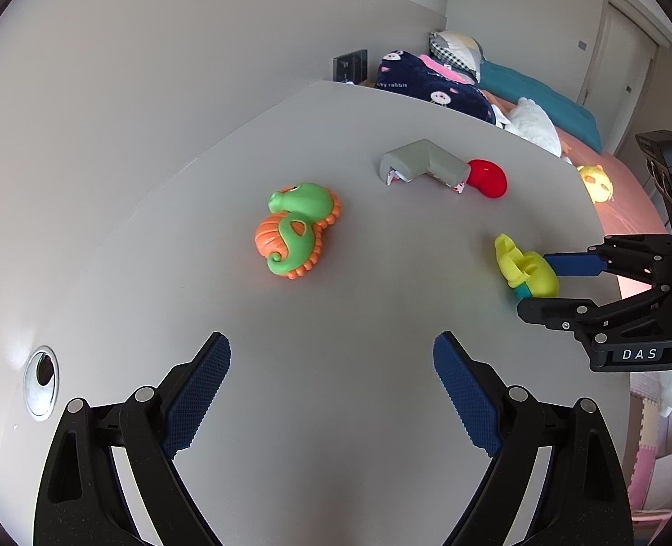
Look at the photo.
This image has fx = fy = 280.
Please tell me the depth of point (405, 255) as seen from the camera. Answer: 0.194 m
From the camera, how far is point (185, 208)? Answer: 0.216 m
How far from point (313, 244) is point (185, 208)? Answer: 0.133 m
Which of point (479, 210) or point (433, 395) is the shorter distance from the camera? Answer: Point (433, 395)
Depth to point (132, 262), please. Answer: 0.181 m
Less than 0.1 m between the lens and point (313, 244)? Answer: Nope
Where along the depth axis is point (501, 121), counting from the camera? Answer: 0.829 m
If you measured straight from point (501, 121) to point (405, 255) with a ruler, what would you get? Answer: 1.052 m
